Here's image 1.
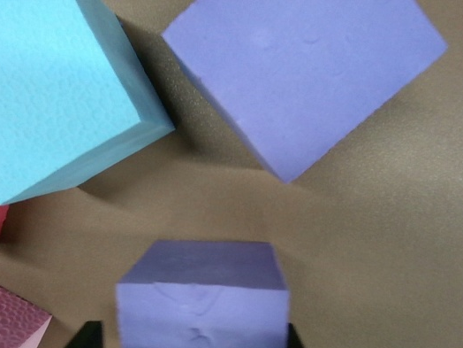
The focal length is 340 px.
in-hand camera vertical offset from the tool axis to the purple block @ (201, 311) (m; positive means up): 0.03
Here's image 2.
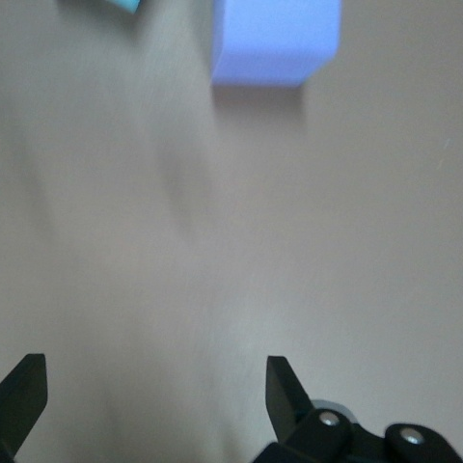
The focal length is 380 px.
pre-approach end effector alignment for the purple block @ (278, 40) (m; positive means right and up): 0.06, 0.16
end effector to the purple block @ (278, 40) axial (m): 0.04
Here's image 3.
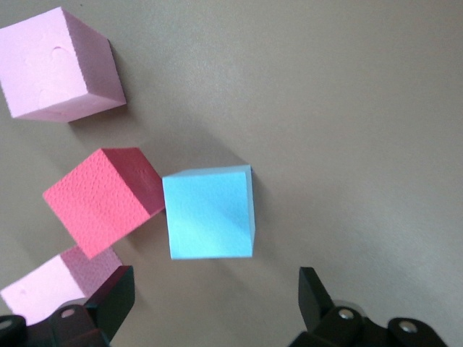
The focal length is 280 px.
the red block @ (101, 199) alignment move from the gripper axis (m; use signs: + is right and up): -0.08, 0.04
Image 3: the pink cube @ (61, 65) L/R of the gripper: left
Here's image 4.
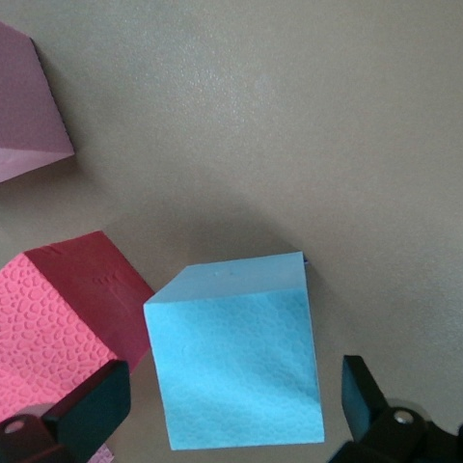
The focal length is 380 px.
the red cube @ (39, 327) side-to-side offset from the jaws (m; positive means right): -0.07
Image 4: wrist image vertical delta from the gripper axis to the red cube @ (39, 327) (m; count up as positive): 0.03
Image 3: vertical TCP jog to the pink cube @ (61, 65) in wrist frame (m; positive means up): 0.14
